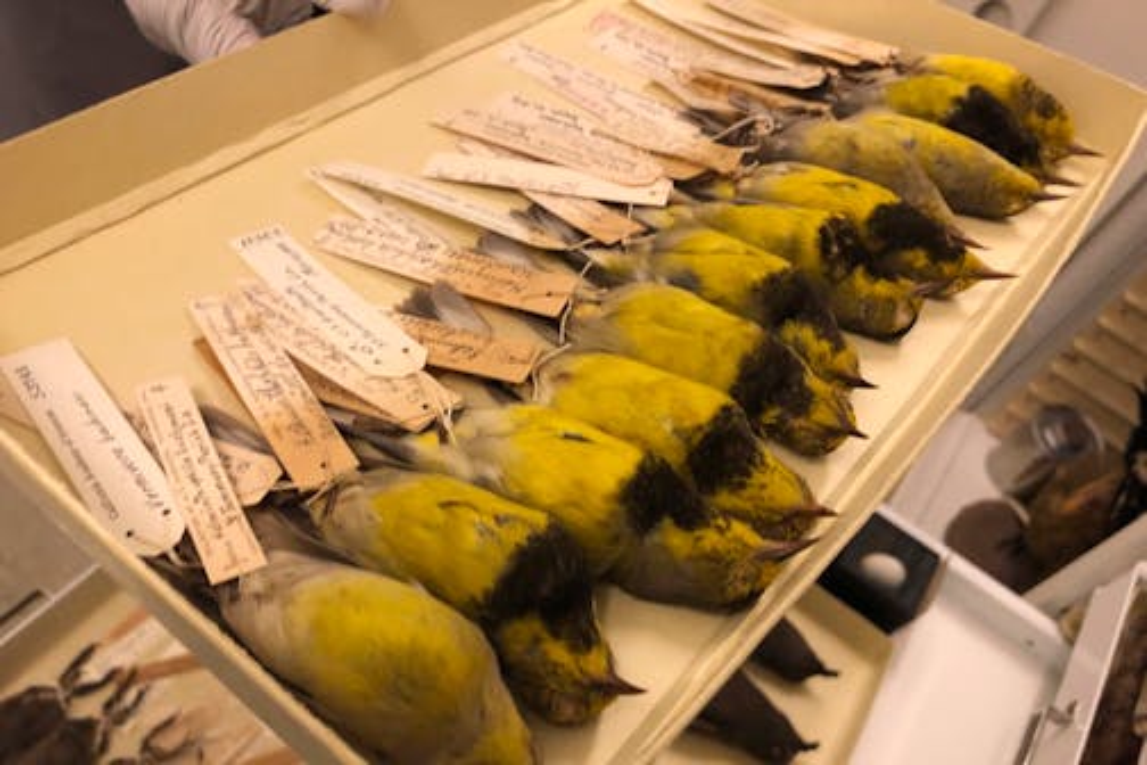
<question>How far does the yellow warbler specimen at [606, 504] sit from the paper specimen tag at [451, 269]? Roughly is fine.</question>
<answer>10 cm</answer>
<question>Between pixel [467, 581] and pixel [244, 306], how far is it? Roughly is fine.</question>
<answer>11 cm</answer>
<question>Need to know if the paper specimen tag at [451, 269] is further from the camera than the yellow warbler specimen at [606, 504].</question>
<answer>yes</answer>
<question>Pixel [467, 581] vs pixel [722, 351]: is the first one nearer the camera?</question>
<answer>yes</answer>
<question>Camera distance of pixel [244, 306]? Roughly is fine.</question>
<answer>36 cm</answer>
